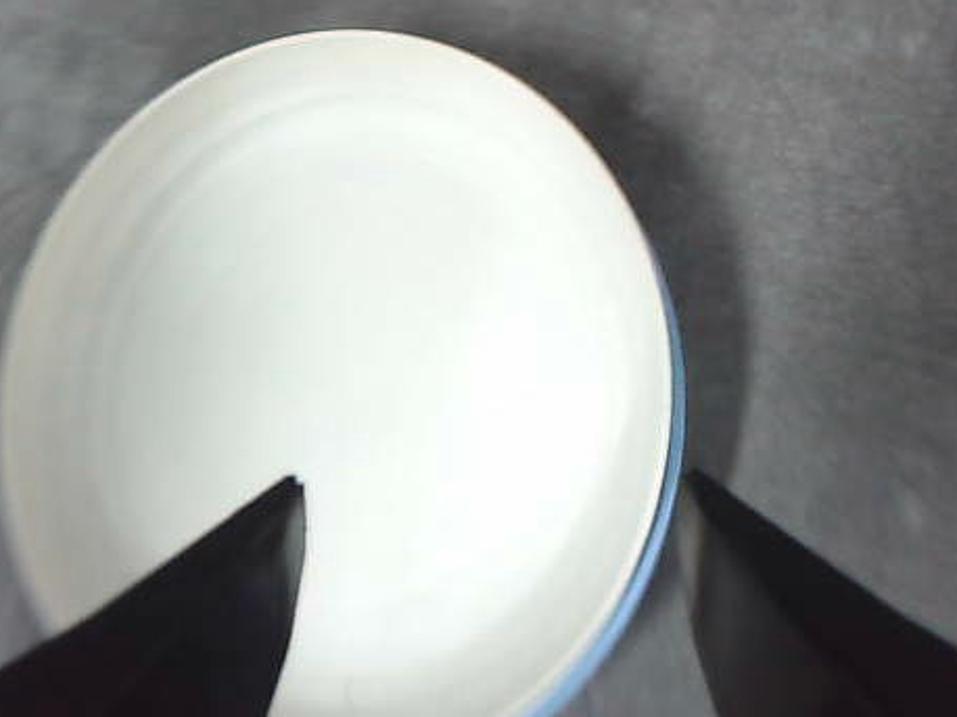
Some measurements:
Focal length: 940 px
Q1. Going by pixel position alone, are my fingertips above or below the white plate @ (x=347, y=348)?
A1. The fingertips appear below the white plate @ (x=347, y=348) in the photo.

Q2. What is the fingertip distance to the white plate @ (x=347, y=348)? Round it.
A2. The white plate is located 16 centimeters from the end effector's fingertips.

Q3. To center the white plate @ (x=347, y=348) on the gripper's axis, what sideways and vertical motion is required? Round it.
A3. The sideways and vertical offset from the gripper's axis to the white plate @ (x=347, y=348) is 4 centimeters to the left and 5 centimeters down.

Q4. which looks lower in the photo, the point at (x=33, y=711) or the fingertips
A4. The point at (x=33, y=711) is lower in the photo.

